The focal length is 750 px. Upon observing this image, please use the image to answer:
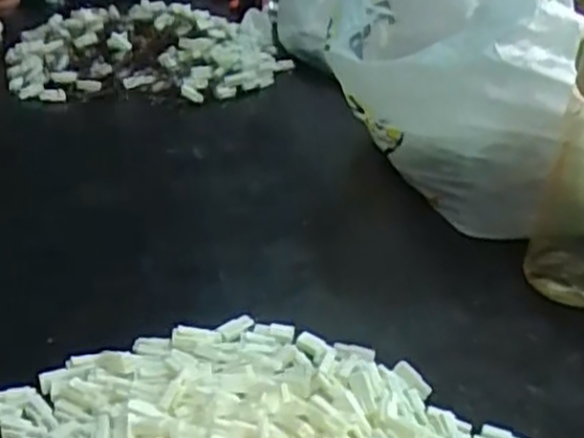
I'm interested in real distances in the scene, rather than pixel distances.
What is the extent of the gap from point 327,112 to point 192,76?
0.165m

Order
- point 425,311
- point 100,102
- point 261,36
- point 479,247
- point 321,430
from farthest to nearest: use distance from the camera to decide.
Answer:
point 261,36, point 100,102, point 479,247, point 425,311, point 321,430

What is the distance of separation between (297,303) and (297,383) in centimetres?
10.3

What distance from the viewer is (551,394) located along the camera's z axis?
1.544 ft

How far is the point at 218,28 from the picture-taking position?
99.3cm

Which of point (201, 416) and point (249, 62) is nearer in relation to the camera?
point (201, 416)

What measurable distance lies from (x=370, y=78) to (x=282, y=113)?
0.301m

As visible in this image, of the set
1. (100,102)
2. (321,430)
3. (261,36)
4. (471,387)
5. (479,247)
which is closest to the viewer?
(321,430)

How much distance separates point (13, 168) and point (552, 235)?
0.521 m

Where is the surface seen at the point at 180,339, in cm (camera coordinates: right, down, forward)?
(-6.8, 7.2, 45.5)

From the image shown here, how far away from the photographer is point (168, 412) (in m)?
0.404

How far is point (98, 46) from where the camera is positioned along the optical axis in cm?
93.2

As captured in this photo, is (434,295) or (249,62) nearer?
(434,295)

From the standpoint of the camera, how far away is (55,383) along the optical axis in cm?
42.6

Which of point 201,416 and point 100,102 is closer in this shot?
point 201,416

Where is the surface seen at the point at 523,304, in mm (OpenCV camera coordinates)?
(170, 62, 559)

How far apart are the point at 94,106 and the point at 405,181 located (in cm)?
37.5

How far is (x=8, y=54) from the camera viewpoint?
36.12 inches

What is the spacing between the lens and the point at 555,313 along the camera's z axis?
55.6cm

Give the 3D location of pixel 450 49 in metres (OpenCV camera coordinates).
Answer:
(0.112, -0.119, 0.524)

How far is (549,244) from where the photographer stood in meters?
0.584

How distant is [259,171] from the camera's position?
692mm

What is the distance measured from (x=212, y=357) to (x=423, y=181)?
308 millimetres
